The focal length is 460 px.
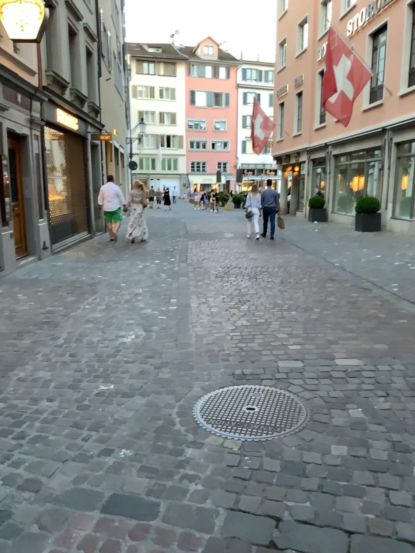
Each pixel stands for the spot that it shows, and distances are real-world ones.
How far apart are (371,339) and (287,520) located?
8.50 feet

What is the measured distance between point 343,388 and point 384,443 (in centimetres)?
67

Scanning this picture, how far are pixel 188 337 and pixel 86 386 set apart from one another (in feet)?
4.42

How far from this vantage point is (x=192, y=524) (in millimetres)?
1855

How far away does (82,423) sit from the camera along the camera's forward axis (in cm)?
269

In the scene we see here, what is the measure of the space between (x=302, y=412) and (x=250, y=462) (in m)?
0.63

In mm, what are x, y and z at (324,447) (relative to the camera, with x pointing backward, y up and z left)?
(-2416, -935, -622)

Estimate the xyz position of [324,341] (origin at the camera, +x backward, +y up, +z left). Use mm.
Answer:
(-4094, -636, -1054)

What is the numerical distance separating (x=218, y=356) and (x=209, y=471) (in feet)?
5.34

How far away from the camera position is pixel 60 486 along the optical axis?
2.13 m

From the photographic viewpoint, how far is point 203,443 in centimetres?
248

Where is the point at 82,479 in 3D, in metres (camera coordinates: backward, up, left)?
(-2.18, -1.00, 0.59)

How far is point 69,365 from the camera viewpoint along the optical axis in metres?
3.56

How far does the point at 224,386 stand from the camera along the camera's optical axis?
3221 mm

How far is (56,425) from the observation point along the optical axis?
2.65 metres

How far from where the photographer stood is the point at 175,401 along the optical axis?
9.82 ft

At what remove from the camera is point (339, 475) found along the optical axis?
217 centimetres
